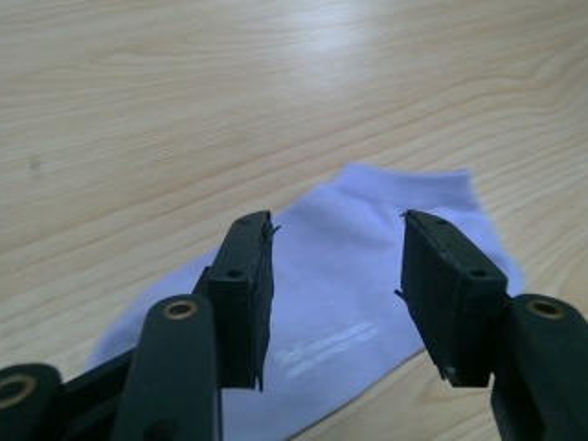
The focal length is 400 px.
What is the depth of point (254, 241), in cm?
8.4
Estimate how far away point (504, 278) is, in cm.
7.0
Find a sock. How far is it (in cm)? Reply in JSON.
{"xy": [344, 335], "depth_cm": 16.1}
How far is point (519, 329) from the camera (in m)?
0.064
